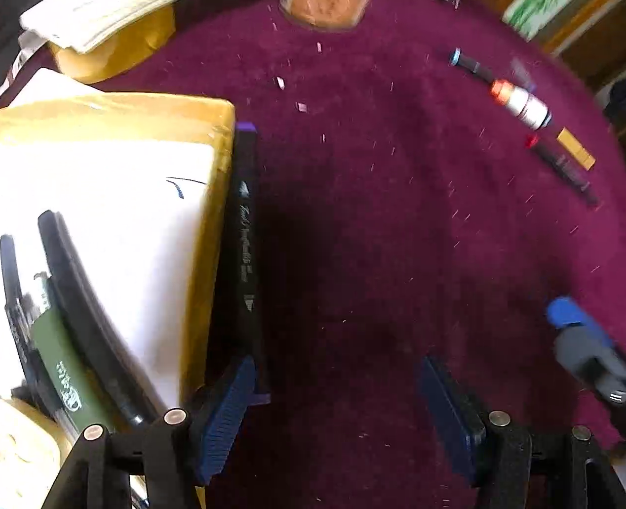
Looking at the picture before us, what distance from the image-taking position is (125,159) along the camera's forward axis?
0.458ft

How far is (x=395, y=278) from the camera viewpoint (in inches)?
6.46

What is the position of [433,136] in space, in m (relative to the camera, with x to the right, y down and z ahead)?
(0.089, -0.091, 0.205)

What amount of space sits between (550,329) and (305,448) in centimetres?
20.5

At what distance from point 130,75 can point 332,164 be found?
0.563ft

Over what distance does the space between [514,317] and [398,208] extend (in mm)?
115

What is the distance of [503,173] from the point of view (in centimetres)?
21.5

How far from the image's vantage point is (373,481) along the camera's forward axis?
0.415ft

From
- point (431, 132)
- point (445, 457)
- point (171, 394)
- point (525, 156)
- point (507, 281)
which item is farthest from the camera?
point (525, 156)

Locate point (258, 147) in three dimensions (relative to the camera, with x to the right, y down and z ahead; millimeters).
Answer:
(-32, -64, 170)

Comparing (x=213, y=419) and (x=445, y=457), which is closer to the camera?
(x=213, y=419)

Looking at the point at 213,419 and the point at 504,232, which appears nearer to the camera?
the point at 213,419

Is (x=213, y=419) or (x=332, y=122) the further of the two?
(x=332, y=122)

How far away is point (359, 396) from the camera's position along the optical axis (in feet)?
0.461

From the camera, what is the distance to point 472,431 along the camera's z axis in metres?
0.062

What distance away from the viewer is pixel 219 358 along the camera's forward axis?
126 mm

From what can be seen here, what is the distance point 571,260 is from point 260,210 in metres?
0.280

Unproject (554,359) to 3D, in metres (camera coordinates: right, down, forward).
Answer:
(0.193, 0.082, 0.176)

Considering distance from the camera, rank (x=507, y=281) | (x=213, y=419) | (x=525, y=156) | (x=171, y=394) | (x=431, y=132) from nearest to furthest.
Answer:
1. (x=213, y=419)
2. (x=171, y=394)
3. (x=507, y=281)
4. (x=431, y=132)
5. (x=525, y=156)

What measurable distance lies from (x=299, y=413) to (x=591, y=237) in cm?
35.2

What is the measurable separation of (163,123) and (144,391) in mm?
126

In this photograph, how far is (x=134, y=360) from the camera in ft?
0.384

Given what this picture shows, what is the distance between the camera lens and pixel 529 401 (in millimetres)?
161
